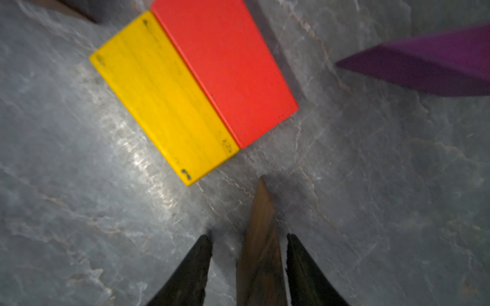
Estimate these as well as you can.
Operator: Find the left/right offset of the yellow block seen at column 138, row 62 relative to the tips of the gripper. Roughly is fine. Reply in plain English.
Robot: The lateral offset of the yellow block seen at column 138, row 62 from the gripper fingertips is 4 cm left.
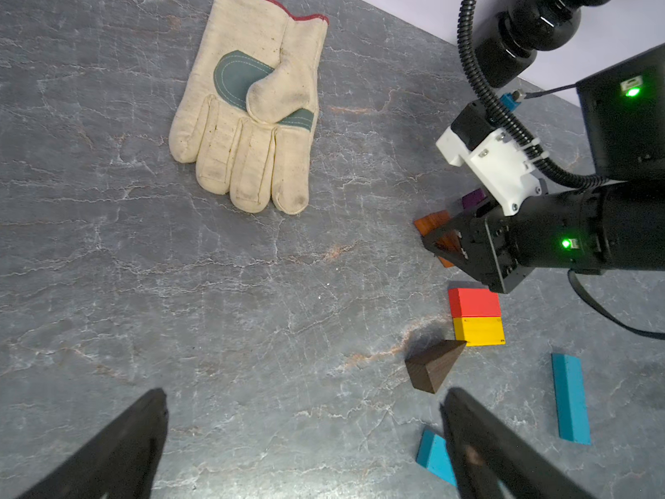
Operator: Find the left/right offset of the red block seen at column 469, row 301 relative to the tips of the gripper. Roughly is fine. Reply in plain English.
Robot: The lateral offset of the red block seen at column 469, row 301 from the gripper fingertips is 19 cm right.
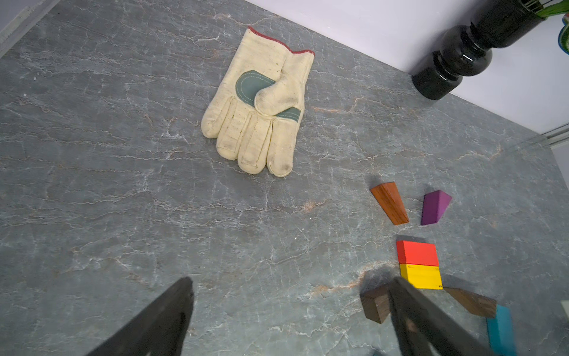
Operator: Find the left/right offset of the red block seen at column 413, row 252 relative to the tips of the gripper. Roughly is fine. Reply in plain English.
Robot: The lateral offset of the red block seen at column 413, row 252 from the gripper fingertips is 19 cm right.
